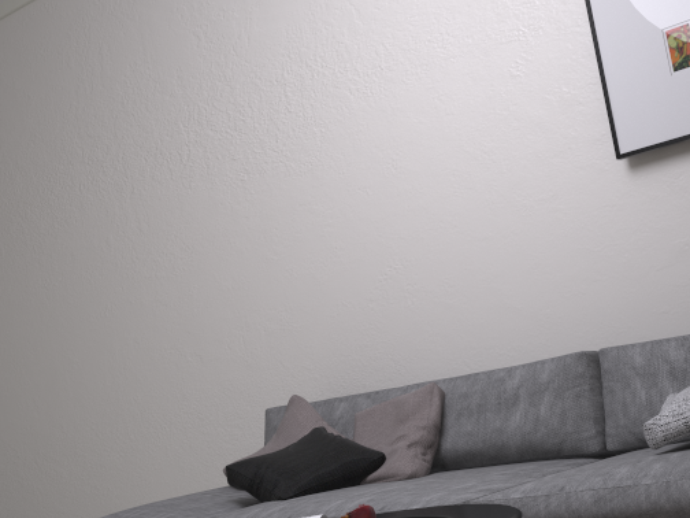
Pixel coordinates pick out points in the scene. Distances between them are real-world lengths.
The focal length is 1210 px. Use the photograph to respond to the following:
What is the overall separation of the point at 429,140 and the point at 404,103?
0.60 feet

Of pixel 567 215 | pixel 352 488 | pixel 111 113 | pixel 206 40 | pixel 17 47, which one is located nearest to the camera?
pixel 352 488

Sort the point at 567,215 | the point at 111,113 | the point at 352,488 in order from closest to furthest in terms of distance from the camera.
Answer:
the point at 352,488
the point at 567,215
the point at 111,113

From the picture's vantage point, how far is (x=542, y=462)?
373 cm

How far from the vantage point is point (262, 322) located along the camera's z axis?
509cm

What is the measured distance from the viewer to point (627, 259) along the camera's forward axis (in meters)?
4.03

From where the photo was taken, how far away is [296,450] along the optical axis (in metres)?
4.05

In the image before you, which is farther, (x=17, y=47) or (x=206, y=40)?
(x=17, y=47)

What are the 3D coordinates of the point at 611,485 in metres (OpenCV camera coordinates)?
(0.63, 0.54, 2.83)

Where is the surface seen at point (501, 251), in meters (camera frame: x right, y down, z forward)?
(0.56, -0.03, 4.34)

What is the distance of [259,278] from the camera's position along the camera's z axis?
201 inches

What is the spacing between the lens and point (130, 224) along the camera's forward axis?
5603mm

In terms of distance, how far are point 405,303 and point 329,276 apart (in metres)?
0.39

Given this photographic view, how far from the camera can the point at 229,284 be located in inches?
205

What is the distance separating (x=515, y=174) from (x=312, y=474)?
1292 millimetres

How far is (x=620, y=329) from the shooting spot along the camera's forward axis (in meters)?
4.05

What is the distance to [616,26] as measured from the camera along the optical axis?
3.96 meters

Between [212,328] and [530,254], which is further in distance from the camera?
[212,328]

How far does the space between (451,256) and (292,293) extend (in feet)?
2.64

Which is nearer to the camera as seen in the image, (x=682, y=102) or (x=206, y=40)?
(x=682, y=102)

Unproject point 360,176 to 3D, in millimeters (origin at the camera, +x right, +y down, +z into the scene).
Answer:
(62, -321, 4739)

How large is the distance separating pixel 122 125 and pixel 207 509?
222 centimetres

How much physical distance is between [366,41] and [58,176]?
1959mm
